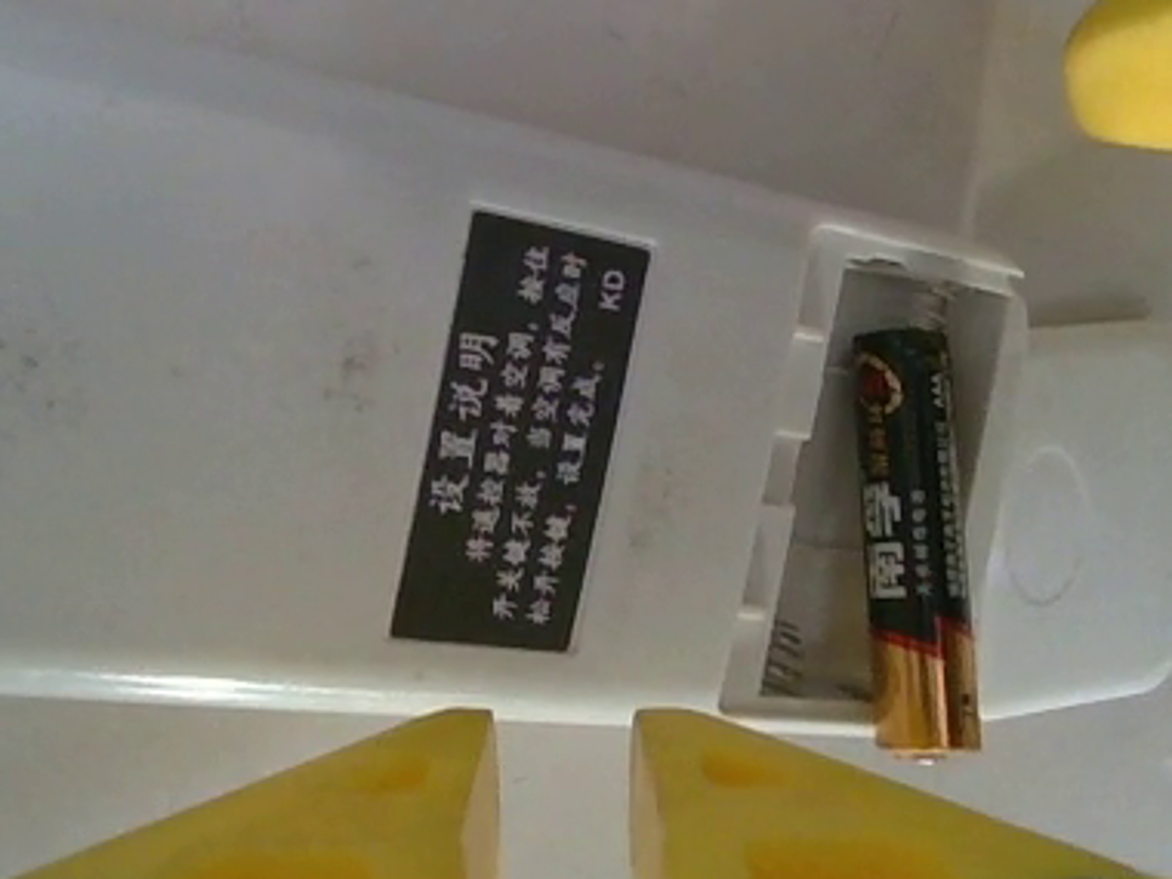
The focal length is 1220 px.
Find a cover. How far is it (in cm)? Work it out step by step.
Position in the image: (1084, 522)
Edges: (1072, 703), (1106, 322)
Apparent size = sqrt((1106 - 1072)^2 + (703 - 322)^2) = 383 px
Real size ≈ 4.8 cm
Distance = focal length * real size / apparent size = 1220 * 4.8 / 383 = 15.3 cm
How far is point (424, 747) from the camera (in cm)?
8.3
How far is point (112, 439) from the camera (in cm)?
9.3
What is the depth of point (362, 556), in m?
0.102
